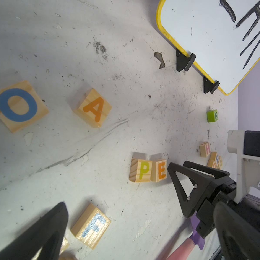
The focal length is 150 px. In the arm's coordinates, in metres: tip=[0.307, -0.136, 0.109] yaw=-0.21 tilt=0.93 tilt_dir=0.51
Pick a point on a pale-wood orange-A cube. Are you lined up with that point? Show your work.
Pale-wood orange-A cube: at (93, 107)
Where the gripper would land if lowered vertically: (82, 183)
Error right in the image ≈ 0.002 m
Error up in the image ≈ 0.076 m
Image right, in the arm's axes = (cos(yaw), sin(yaw)) = (cos(-0.21), sin(-0.21)) = (0.978, -0.208)
Image up, in the arm's axes = (-sin(yaw), cos(yaw)) = (0.208, 0.978)
Move = error right × image right + error up × image up = 0.002 × (0.978, -0.208) + 0.076 × (0.208, 0.978) = (0.018, 0.074) m
New position = tip + move = (0.307, -0.136) + (0.018, 0.074) = (0.325, -0.062) m
Distance to move = √(0.018² + 0.074²) = 0.076 m
Lined up (within 0.02 m)? 0.076 ≥ 0.02, so no
